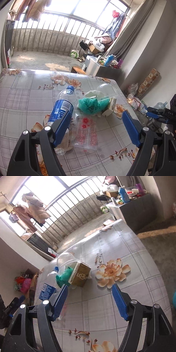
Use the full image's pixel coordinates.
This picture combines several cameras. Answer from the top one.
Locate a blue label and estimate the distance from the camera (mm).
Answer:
[61,109], 206 mm

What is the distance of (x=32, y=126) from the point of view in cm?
18.6

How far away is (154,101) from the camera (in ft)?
4.373

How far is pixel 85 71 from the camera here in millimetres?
1310

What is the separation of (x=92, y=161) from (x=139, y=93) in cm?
174.0

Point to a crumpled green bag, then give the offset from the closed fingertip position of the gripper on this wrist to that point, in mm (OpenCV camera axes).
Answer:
(91, 105), offset (-1, 18, 147)

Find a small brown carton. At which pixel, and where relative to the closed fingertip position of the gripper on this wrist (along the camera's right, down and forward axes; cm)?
[110, 106], offset (7.2, 3.2, 17.1)

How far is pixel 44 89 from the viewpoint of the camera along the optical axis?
318 millimetres

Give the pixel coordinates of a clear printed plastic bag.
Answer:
[86, 131]

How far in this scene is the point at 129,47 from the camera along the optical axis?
1298 millimetres

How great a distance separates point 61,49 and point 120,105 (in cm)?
212.6

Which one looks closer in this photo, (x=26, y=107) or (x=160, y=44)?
(x=26, y=107)

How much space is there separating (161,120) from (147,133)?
31.7 centimetres

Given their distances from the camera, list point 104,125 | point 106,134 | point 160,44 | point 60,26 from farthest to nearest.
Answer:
point 60,26, point 160,44, point 104,125, point 106,134

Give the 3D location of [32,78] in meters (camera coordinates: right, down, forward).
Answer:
(-0.265, -0.047, 0.330)

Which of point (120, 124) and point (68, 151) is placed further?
point (120, 124)

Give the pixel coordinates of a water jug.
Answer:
[160,105]

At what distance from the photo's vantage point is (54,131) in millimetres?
71

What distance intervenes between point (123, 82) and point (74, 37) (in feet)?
5.421

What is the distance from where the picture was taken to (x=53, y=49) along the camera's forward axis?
1.902 meters

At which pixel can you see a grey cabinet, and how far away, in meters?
[95, 66], 1.108 meters

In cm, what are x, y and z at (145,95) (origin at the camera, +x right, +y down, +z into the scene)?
(129.3, 15.6, 156.4)

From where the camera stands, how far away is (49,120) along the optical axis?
178 mm
